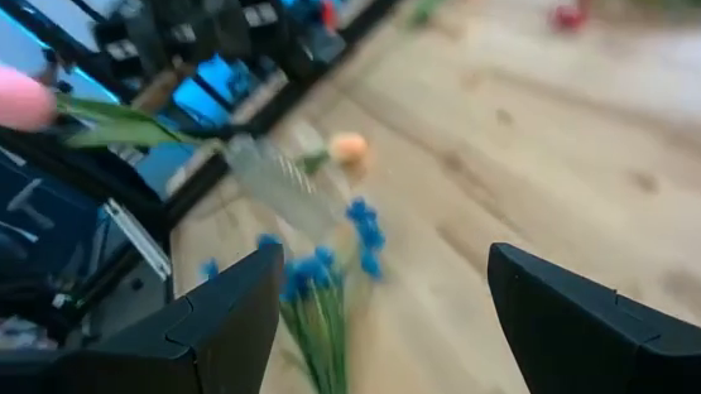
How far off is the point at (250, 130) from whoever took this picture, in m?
0.696 meters.
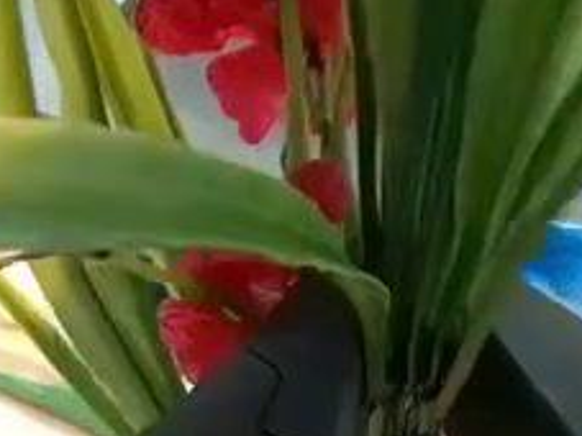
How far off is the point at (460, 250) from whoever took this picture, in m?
0.088 meters.
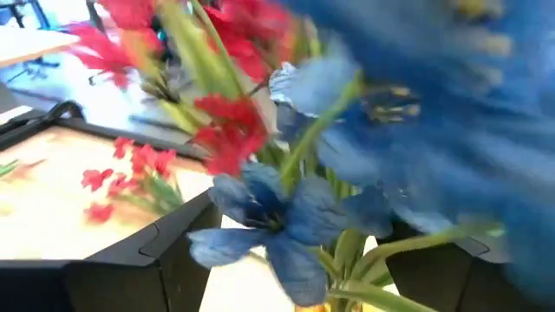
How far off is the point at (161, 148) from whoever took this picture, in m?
0.501 meters.
